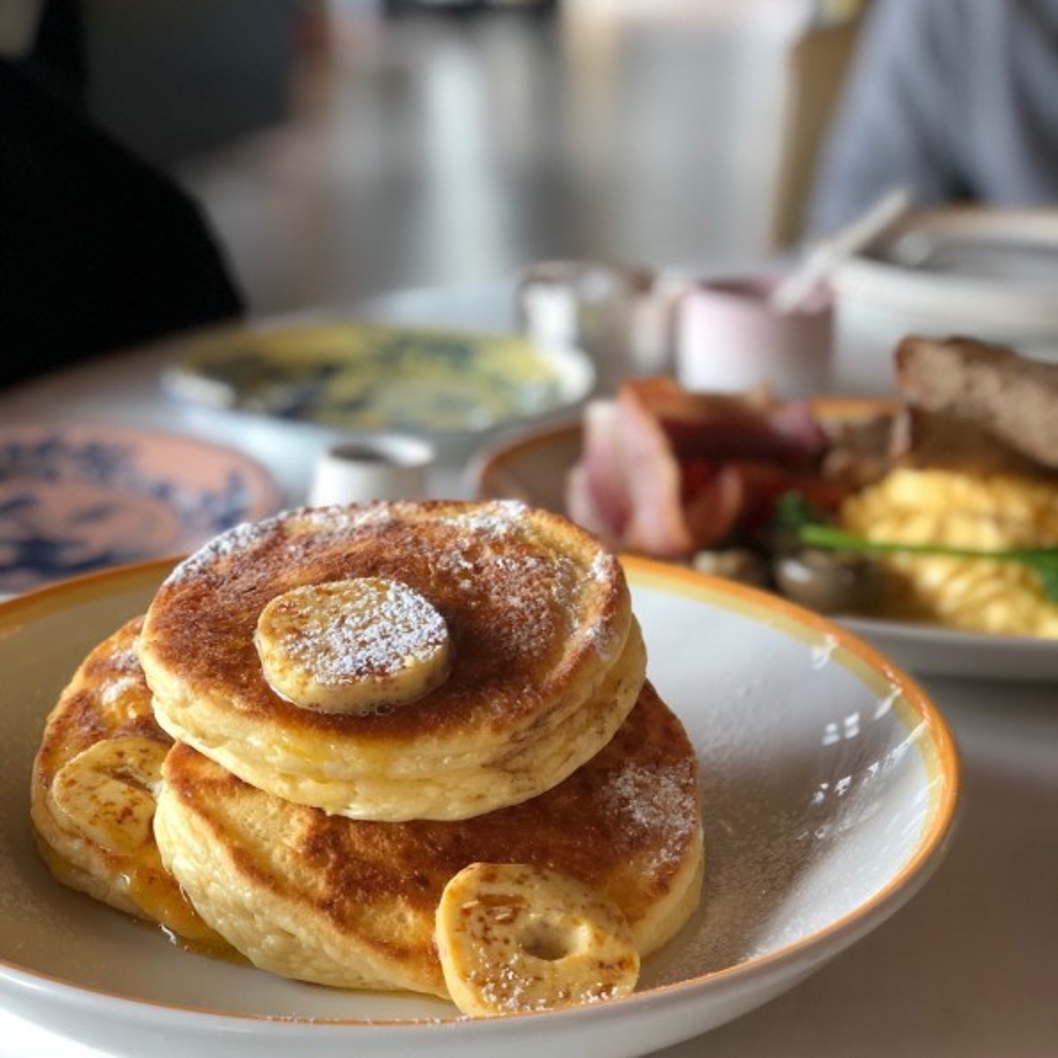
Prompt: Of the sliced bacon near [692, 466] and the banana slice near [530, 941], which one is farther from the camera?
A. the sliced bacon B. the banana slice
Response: A

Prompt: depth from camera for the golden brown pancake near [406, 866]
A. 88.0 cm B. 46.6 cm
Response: B

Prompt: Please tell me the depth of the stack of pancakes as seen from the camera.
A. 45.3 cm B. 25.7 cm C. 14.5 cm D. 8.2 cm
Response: A

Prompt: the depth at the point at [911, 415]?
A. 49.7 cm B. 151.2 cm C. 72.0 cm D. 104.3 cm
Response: C

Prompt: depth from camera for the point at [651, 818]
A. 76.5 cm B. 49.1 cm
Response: B

